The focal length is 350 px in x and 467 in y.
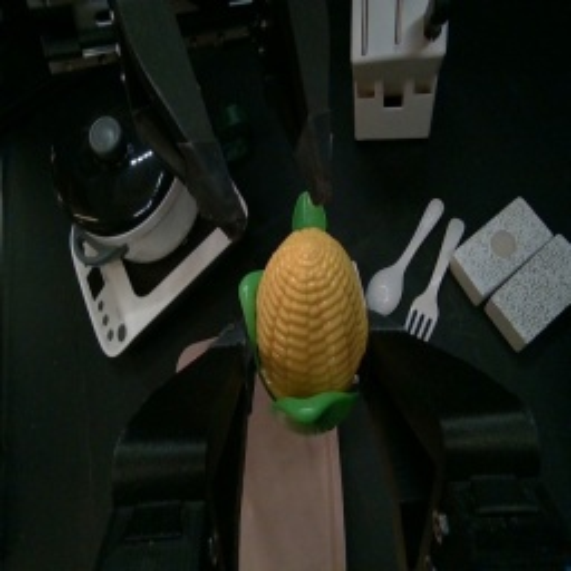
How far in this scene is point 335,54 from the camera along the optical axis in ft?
1.356

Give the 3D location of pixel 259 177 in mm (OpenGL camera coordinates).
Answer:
(-30, 87, -385)

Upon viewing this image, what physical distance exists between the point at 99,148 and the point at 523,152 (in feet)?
1.235

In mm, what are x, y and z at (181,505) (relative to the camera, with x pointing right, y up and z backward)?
(-21, -34, -70)

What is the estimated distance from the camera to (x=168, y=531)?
6.8 cm

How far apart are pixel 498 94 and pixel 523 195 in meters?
0.090

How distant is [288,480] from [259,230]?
0.183 metres

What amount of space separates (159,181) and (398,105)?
224 millimetres

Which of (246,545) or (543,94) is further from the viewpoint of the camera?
(543,94)

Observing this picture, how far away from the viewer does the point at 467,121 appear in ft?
1.148

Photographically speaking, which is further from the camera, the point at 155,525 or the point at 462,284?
the point at 462,284

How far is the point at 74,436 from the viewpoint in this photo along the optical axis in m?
0.344

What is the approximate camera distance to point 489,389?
8.1cm

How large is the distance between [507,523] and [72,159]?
1.105ft

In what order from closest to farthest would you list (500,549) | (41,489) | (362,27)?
(500,549), (362,27), (41,489)

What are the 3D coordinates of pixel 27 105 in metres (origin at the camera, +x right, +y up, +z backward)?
(-0.369, 0.189, -0.493)

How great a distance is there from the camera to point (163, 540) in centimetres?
6.7

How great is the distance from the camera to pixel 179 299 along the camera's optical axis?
1.096ft

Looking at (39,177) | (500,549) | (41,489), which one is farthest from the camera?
(39,177)

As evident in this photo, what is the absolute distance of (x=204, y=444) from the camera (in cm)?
7.2

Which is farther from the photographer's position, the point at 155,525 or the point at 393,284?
the point at 393,284

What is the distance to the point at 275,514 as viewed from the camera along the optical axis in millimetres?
282

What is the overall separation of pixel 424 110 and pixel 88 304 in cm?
36.2
